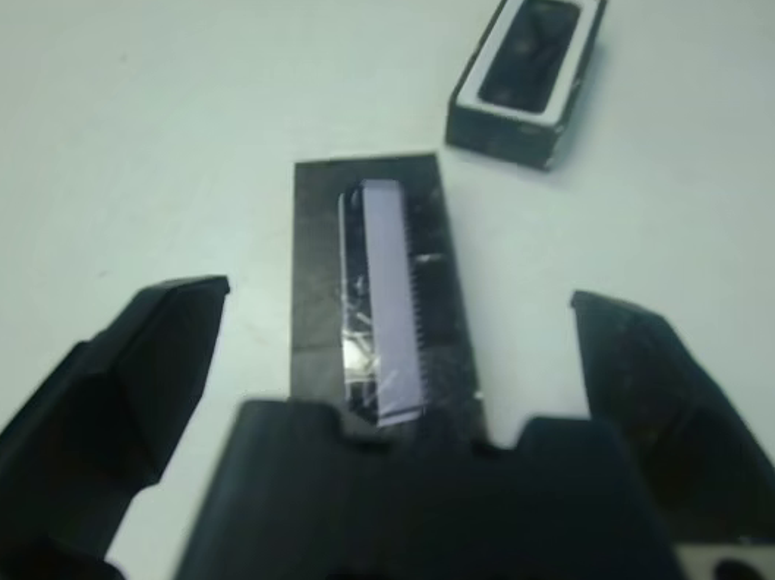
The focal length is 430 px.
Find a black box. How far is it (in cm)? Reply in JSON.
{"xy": [513, 100], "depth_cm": 18.9}
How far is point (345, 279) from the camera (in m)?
0.14
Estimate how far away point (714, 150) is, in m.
0.20
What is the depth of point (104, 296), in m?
0.17
